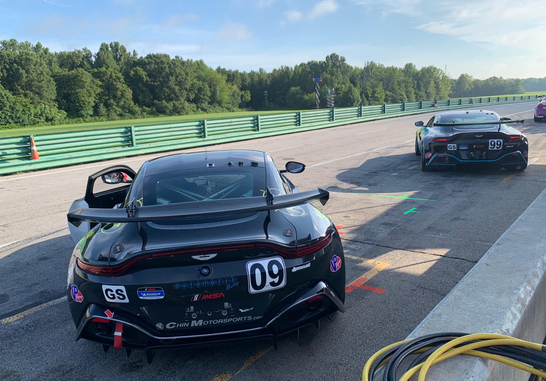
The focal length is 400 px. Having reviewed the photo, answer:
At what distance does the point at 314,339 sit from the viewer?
3.04 m

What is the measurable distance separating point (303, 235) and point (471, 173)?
7.98m

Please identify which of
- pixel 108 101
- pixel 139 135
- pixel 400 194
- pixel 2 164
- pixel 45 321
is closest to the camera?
pixel 45 321

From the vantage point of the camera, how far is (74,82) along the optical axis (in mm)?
71500

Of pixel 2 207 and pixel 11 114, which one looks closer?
pixel 2 207

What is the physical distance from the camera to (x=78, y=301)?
2.66 metres

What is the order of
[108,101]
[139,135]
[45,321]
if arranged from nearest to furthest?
[45,321], [139,135], [108,101]

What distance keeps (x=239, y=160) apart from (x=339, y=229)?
7.92ft

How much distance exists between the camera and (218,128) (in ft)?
66.7

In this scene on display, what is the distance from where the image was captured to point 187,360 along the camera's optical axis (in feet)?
9.39

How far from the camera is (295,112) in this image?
26.6 m

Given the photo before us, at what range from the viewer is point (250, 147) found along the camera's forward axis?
58.3 ft

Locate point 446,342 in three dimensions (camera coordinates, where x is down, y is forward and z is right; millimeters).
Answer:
(807, 2131, 921)

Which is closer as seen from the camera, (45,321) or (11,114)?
(45,321)

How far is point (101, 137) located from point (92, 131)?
0.39m

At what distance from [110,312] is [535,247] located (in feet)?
10.9

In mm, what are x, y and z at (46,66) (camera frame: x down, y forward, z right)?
(-21349, 69250, -39027)

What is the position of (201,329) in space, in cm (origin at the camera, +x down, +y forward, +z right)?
(87, 252, -45)

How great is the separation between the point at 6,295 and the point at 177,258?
8.81 feet

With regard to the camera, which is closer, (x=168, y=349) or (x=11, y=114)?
(x=168, y=349)

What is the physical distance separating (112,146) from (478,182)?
13.2 metres

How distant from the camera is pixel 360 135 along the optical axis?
20641 mm

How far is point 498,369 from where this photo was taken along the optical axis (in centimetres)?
213
